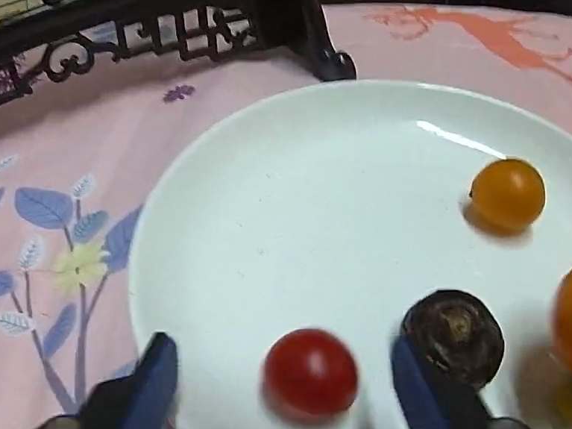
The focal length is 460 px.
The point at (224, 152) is 3 cm above the table.
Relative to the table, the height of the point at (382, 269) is 0 cm.
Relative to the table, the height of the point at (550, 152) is 2 cm.
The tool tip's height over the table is 5 cm.
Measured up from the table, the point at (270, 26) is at 3 cm.
